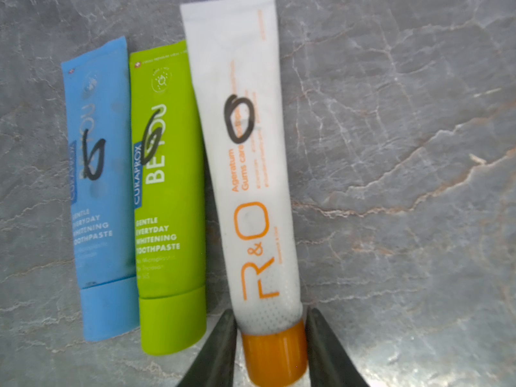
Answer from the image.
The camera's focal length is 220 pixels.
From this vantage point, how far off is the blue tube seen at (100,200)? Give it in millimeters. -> 106 millimeters
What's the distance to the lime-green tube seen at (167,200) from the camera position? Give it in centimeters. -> 10.0 centimeters
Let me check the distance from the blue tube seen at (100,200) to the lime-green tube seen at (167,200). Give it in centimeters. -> 3.6 centimeters
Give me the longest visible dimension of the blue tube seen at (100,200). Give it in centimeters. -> 15.0 centimeters
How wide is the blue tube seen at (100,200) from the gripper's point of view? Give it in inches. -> 1.3 inches
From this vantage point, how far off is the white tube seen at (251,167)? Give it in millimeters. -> 88 millimeters
